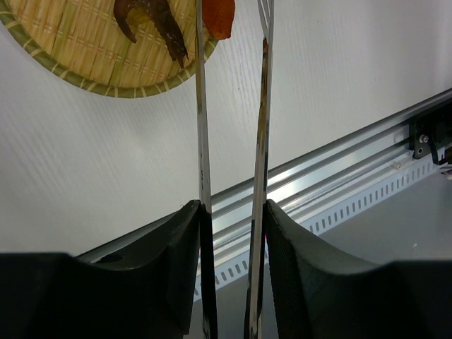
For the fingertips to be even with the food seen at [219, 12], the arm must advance 6 inches.
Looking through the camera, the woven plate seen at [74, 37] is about 9 inches away.
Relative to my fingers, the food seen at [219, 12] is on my left.
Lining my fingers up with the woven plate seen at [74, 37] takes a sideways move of 5 inches to the left.
